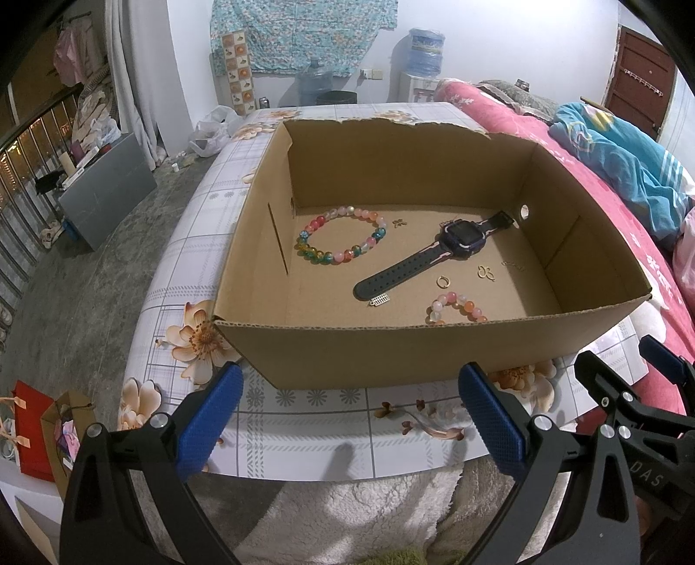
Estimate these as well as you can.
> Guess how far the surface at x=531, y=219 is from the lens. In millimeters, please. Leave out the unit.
268
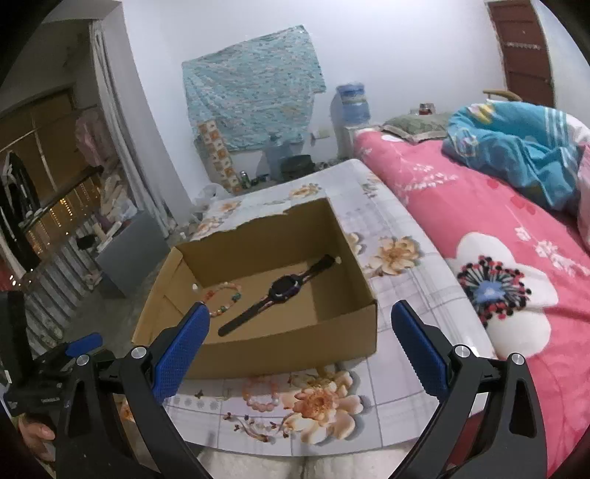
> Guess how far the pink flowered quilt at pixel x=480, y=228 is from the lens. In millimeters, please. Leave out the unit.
304
